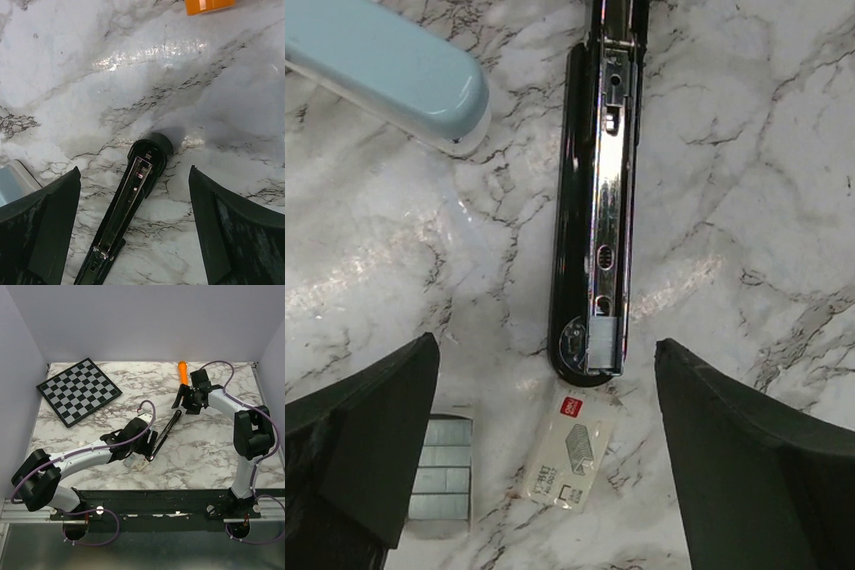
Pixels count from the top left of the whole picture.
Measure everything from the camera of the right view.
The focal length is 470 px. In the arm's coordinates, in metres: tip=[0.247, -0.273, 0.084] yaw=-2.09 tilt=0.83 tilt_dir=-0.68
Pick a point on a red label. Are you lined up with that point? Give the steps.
Red label: pixel (570, 407)
Going straight down, the gripper lands at: (527, 323)
Error right in the picture ≈ 0.018 m
Error up in the picture ≈ -0.037 m
Picture right, in the arm's axes = (cos(yaw), sin(yaw)) = (cos(-2.09), sin(-2.09)) = (-0.496, -0.868)
Picture up, in the arm's axes = (-sin(yaw), cos(yaw)) = (0.868, -0.496)
Move = error right × picture right + error up × picture up = 0.018 × (-0.496, -0.868) + (-0.037) × (0.868, -0.496) = (-0.041, 0.003) m
Target = tip + move = (0.247, -0.273) + (-0.041, 0.003) = (0.206, -0.270) m
Length of the move = √((-0.041)² + 0.003²) = 0.041 m
Lined up (within 0.02 m)? 0.041 ≥ 0.02, so no
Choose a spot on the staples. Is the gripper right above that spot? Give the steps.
Staples: pixel (445, 481)
Going straight down, the gripper lands at: (527, 323)
Error right in the picture ≈ -0.038 m
Error up in the picture ≈ -0.072 m
Picture right, in the arm's axes = (cos(yaw), sin(yaw)) = (cos(-2.09), sin(-2.09)) = (-0.496, -0.868)
Picture up, in the arm's axes = (-sin(yaw), cos(yaw)) = (0.868, -0.496)
Move = error right × picture right + error up × picture up = -0.038 × (-0.496, -0.868) + (-0.072) × (0.868, -0.496) = (-0.044, 0.069) m
Target = tip + move = (0.247, -0.273) + (-0.044, 0.069) = (0.203, -0.204) m
Length of the move = √((-0.044)² + 0.069²) = 0.082 m
Lined up (within 0.02 m)? 0.082 ≥ 0.02, so no
